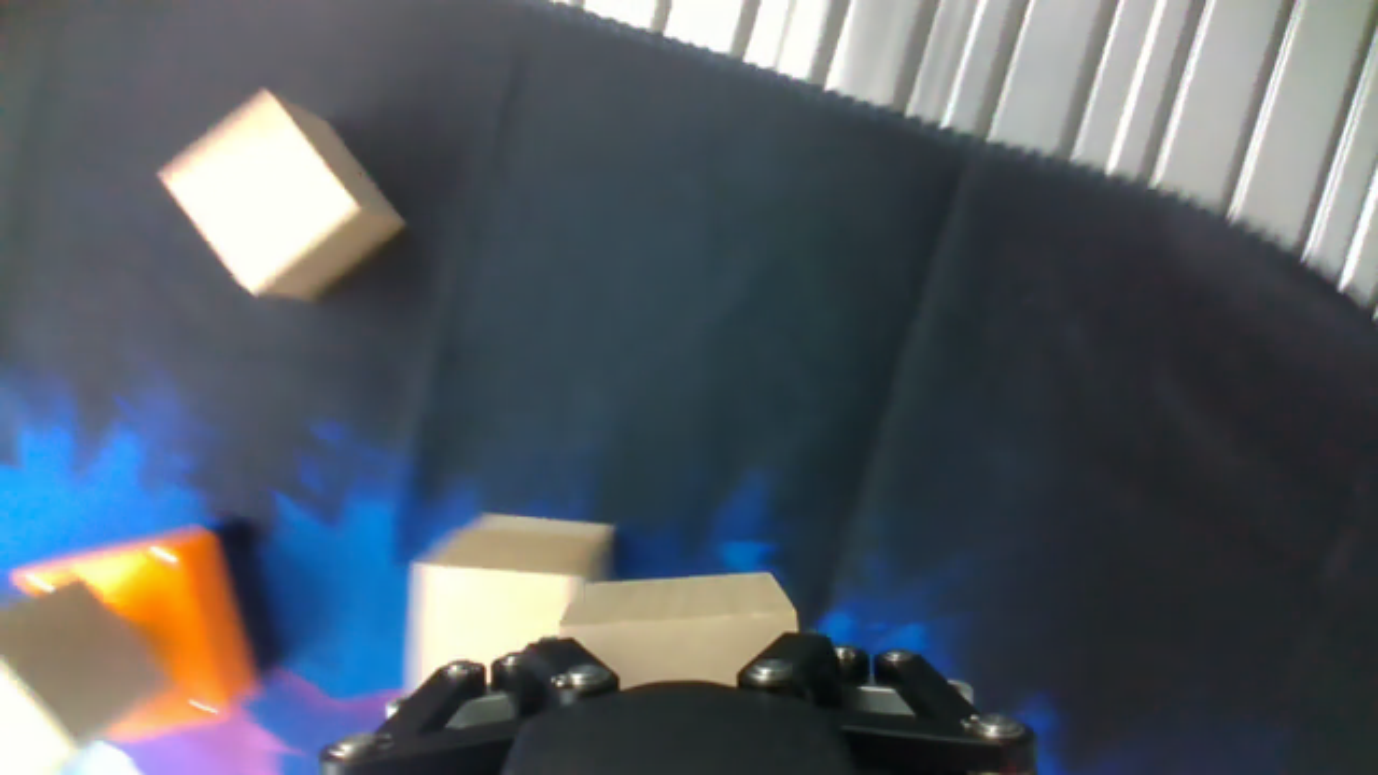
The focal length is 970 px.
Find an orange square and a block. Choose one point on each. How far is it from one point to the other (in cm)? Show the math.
Orange square: at (160, 578), depth ≈ 42.4 cm
Block: at (274, 192), depth ≈ 41.7 cm
Difference across the image ≈ 17.4 cm
Depth difference = 42.4 − 41.7 = 0.7 cm
Total distance = √(difference across the image² + depth difference²) = √(17.4² + 0.7²) = 17.4 cm
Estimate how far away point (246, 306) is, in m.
0.479
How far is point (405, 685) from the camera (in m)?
0.488
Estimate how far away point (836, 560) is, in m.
0.477
